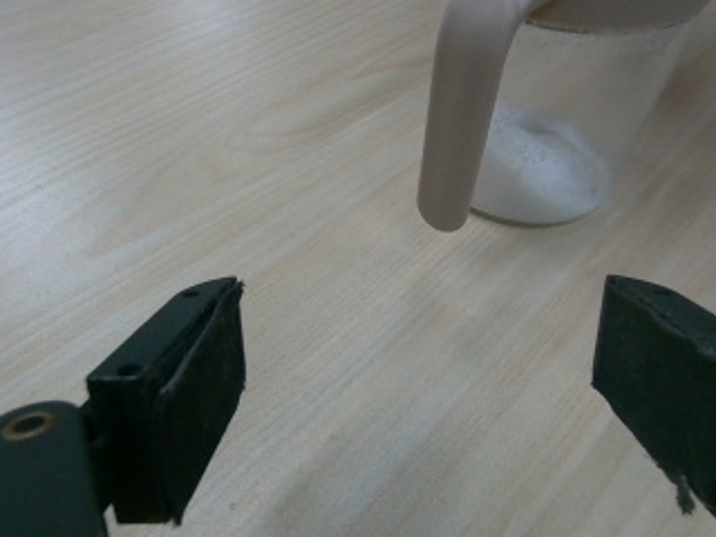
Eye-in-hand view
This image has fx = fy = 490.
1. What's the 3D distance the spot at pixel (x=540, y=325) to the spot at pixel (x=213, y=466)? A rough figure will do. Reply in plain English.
Close to 4 inches.
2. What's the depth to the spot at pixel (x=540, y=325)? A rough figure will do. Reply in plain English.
Looks like 6 inches.
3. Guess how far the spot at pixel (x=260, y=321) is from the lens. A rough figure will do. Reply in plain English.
About 6 inches.
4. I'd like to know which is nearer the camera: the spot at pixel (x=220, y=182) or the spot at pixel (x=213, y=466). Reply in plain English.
Should be the spot at pixel (x=213, y=466).
